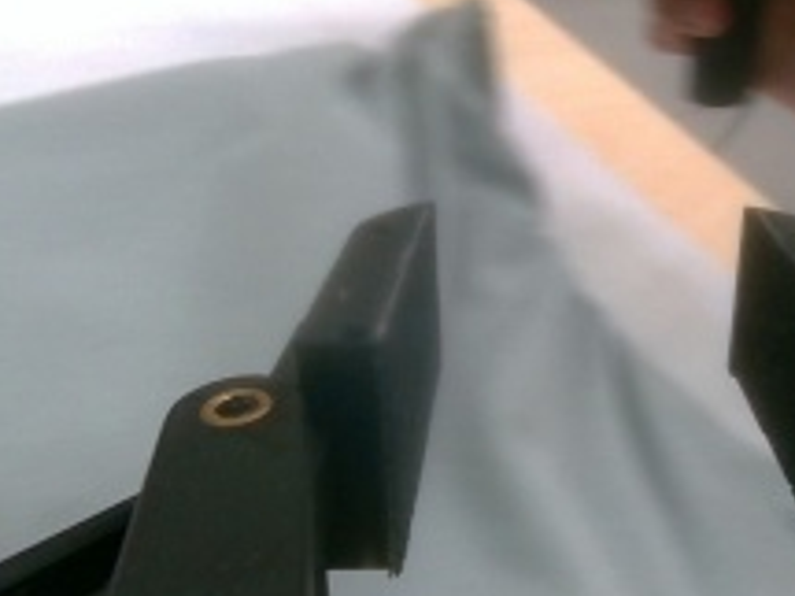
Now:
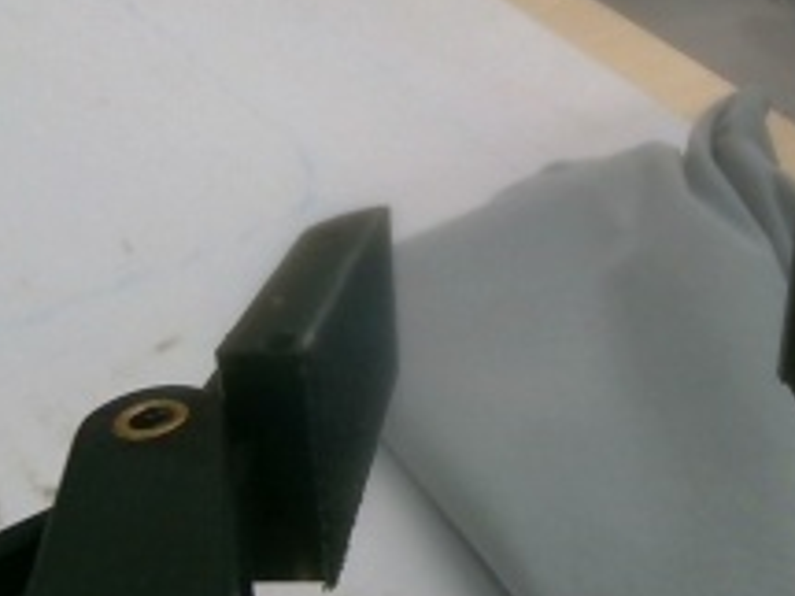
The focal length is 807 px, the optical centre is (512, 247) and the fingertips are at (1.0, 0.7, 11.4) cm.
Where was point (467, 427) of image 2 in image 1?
out of view
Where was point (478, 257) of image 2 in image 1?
[81, 138]
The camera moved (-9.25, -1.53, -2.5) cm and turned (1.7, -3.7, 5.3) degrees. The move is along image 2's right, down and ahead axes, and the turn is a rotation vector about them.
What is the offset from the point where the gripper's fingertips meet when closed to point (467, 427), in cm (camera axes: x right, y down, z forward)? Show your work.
In image 1: out of view, so can't triangulate
Estimated depth ≈ 20.7 cm
Right of the camera = (x - centre x) · depth / focal length = (467 - 512) · 20.7 / 807 = -1.2 cm
Down from the camera = (y - centre y) · depth / focal length = (427 - 247) · 20.7 / 807 = 4.6 cm
From the fingertips = (right, down, depth) - fingertips = (-1.2, 4.6, 20.7) - (1.0, 0.7, 11.4) = (-2.2, 3.9, 9.3) cm
Between the fingers? no
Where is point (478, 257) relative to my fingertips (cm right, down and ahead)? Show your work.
In image 1: (81, 138)
Lens distortion: small
Without the rotation = (81, 138) rotated by (-1.7, 3.7, -5.3) degrees = (140, 202)
Disparity in x = 140 - 478 = -338 px
Pixels from centre = 140 - 512 = -372 px
Depth = (focal length · move right - pixels from centre · move ahead) / disparity = (807 · (-9.25) - (-372) · (-2.5)) / (-338) = (-7464.75 - 930) / (-338) = -8394.75 / (-338) = 24.8 cm
Right of the camera = (x - centre x) · depth / focal length = (478 - 512) · 24.8 / 807 = -1.0 cm
Down from the camera = (y - centre y) · depth / focal length = (257 - 247) · 24.8 / 807 = 0.3 cm
From the fingertips = (right, down, depth) - fingertips = (-1.0, 0.3, 24.8) - (1.0, 0.7, 11.4) = (-2.0, -0.4, 13.4) cm
Between the fingers? no
